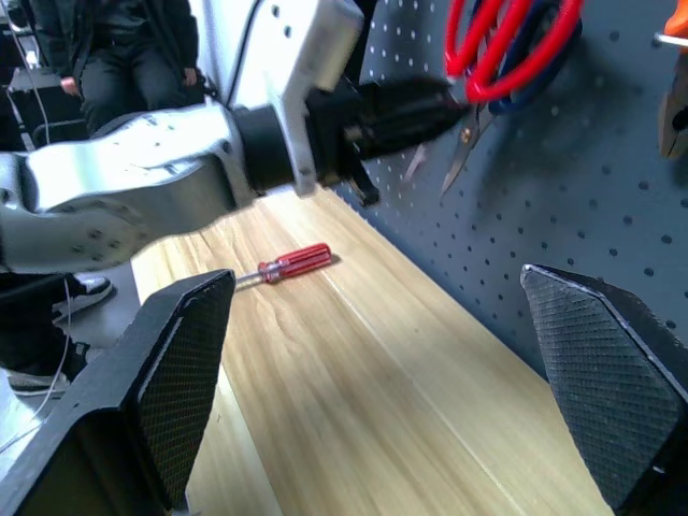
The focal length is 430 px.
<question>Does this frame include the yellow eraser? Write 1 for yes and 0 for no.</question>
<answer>0</answer>
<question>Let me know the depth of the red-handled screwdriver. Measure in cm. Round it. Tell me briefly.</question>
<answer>Around 48 cm.</answer>
